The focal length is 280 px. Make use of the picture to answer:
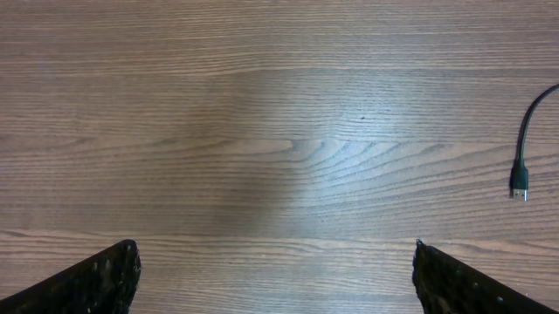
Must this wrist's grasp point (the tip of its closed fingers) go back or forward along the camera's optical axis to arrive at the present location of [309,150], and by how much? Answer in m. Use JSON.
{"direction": "forward", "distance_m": 0.259}

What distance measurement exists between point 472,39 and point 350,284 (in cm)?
34.1

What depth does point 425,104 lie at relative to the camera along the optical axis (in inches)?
13.74

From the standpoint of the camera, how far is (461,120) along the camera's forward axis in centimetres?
34.9

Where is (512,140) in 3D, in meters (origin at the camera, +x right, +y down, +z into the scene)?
(0.287, -0.021, 0.348)

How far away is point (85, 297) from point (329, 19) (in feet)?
1.191

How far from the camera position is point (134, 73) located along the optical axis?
0.356 metres

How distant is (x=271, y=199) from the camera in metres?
0.357

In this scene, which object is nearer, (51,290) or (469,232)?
(51,290)

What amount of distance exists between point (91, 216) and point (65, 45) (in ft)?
0.724

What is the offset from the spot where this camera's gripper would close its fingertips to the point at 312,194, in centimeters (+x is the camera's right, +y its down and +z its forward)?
(4.1, 1.3, 26.0)

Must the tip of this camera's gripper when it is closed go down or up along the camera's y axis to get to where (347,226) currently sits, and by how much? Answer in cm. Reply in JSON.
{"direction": "down", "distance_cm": 5.3}

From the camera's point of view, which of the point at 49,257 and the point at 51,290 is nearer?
the point at 51,290

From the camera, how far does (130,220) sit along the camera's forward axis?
0.361m

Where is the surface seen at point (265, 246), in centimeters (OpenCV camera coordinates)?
(-1.8, 11.3, 35.9)

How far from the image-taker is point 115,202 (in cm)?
36.1

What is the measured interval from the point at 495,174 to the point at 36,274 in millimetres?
602

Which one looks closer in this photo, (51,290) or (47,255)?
(51,290)

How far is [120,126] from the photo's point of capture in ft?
1.174

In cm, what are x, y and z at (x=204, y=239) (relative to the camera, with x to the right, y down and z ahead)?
(-9.6, 10.4, 36.0)

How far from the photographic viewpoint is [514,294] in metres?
0.063

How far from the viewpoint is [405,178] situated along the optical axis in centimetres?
35.2

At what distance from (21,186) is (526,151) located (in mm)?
642

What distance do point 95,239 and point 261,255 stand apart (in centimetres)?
21.6

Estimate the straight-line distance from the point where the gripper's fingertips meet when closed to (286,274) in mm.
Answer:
288
